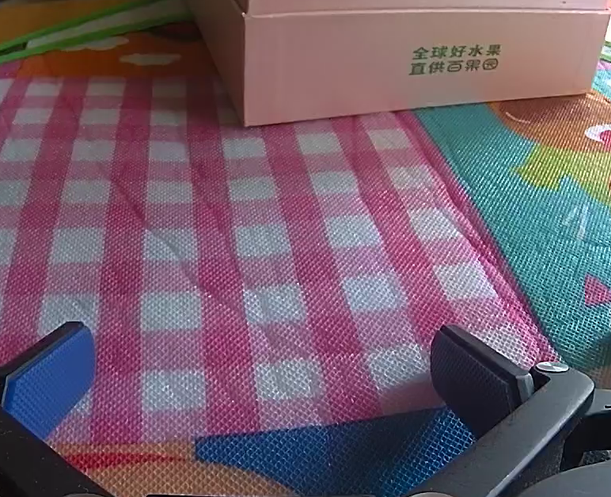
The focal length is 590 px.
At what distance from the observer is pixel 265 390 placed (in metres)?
0.15

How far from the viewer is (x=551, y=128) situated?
26.1 centimetres

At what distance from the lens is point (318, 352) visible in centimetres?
16.1

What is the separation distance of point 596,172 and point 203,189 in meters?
0.17

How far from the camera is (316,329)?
167 mm

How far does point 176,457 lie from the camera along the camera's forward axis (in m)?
0.13

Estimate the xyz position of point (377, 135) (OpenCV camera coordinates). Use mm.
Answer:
(31, -47, 245)

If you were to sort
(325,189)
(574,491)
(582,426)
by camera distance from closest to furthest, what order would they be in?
(574,491) → (582,426) → (325,189)

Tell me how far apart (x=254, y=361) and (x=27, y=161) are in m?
0.13

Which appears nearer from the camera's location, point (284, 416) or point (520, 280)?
point (284, 416)

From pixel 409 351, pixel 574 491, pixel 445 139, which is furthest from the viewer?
pixel 445 139

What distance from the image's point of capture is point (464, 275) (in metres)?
0.19

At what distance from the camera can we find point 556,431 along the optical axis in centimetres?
7.9

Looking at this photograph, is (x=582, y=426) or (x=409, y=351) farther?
(x=409, y=351)

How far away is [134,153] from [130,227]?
0.149 ft

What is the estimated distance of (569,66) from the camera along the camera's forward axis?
0.28 meters

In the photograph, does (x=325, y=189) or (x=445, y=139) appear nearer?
(x=325, y=189)

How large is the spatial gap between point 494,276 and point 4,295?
0.506 ft

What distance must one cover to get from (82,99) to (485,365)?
21.5 cm

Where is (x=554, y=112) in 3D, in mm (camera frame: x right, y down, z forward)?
(126, -65, 274)

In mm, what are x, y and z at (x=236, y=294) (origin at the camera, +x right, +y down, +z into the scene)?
(-20, 14, 175)

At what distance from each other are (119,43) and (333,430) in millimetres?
250

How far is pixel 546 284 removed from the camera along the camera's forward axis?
0.18 m
